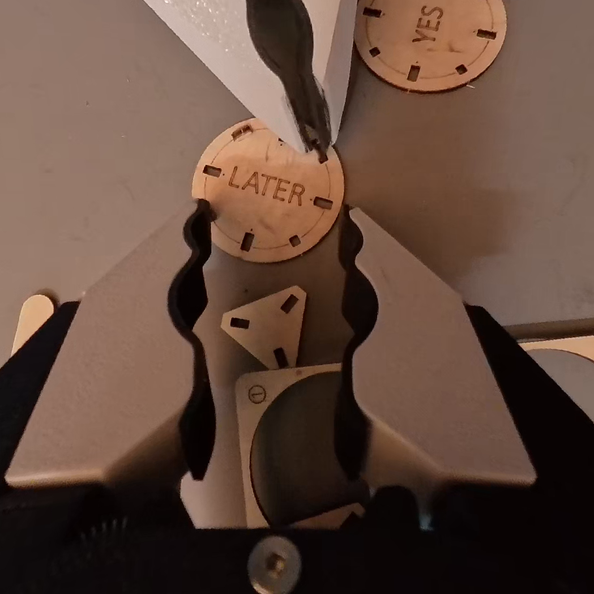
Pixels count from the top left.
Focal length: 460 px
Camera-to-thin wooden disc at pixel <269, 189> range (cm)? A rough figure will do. about 15 centimeters
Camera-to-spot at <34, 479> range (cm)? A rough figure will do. about 6 centimeters
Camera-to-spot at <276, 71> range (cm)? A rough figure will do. about 12 centimeters
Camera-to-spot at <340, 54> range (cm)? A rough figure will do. about 13 centimeters
